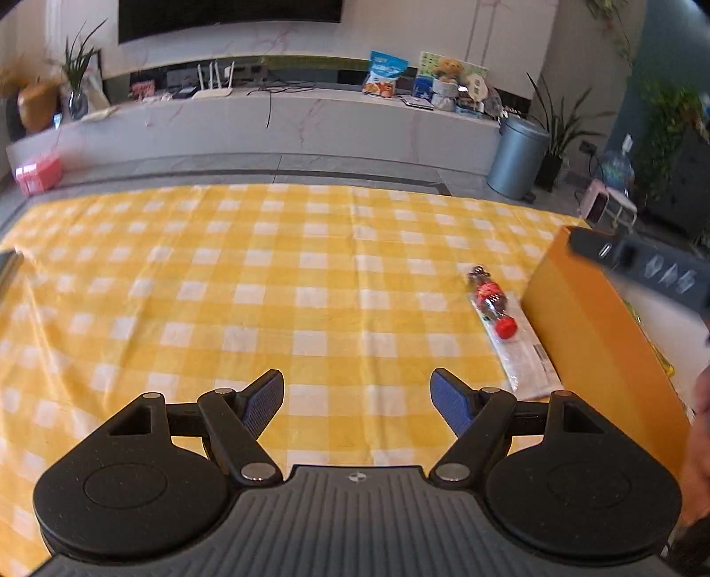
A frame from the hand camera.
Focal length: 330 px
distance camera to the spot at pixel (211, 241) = 35cm
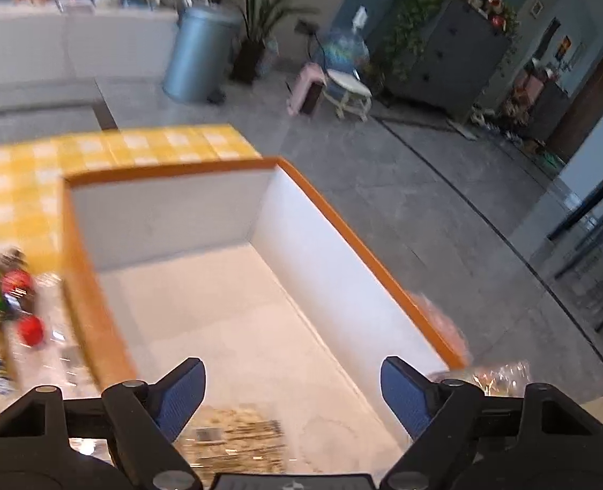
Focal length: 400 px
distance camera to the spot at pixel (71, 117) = 111cm
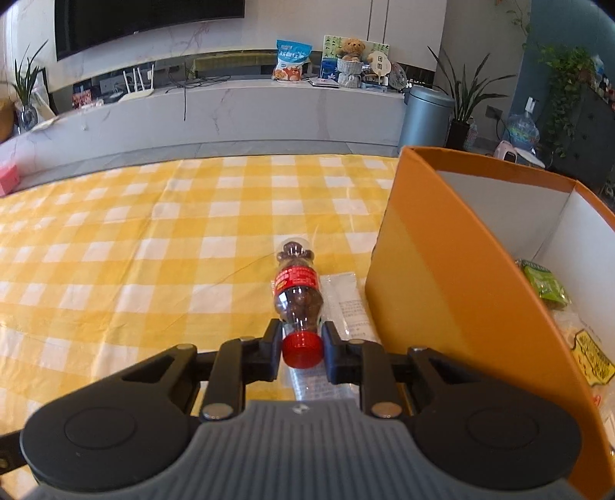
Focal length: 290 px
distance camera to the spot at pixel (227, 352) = 9cm
